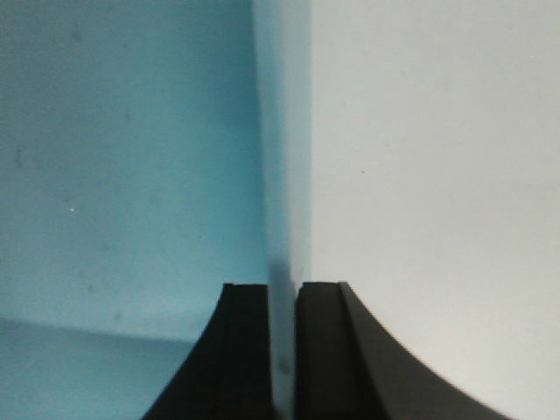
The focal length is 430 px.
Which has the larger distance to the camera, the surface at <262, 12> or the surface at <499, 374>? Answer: The surface at <499, 374>.
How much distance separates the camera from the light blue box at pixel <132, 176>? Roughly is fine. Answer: 20 cm.
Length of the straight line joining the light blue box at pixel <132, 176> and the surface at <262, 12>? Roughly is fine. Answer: 9 cm.
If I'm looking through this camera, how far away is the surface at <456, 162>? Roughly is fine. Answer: 20 cm.
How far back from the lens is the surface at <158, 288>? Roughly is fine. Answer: 21 cm.
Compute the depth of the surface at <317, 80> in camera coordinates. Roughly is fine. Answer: 20 cm.
